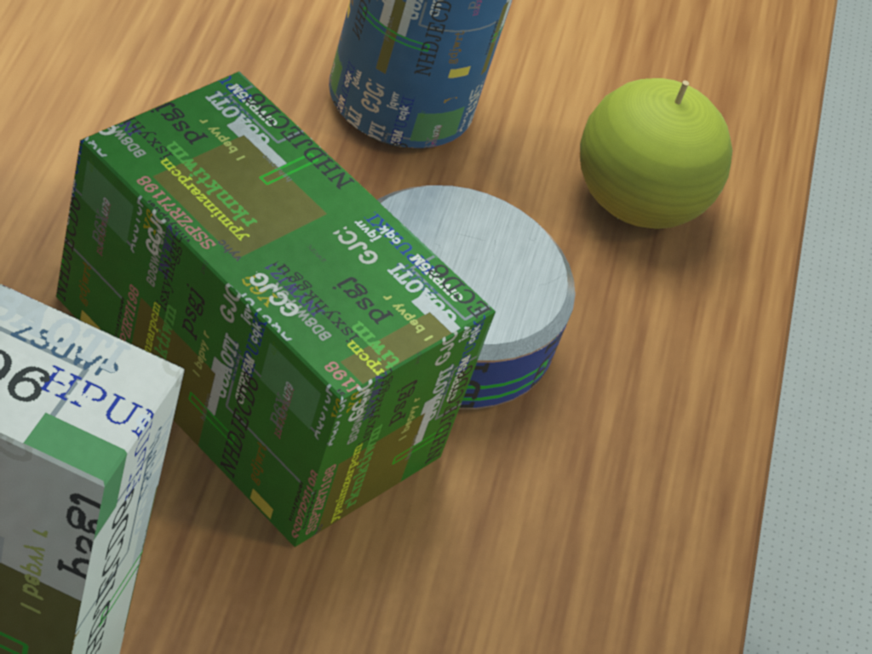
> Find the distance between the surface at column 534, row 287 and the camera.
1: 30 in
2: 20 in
1
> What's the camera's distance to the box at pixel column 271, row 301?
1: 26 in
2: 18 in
1
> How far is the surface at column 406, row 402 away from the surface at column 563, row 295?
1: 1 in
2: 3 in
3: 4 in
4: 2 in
3
